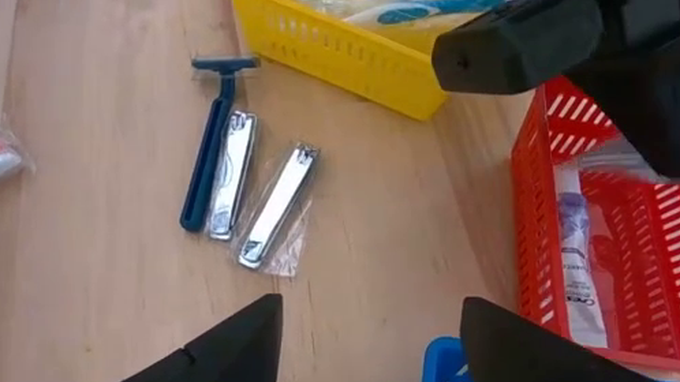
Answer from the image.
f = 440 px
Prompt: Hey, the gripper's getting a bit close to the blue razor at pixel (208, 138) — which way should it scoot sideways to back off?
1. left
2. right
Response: 2. right

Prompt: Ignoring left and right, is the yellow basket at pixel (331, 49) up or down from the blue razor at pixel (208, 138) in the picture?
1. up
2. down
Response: 1. up

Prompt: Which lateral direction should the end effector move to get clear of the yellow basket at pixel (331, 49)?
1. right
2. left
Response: 1. right

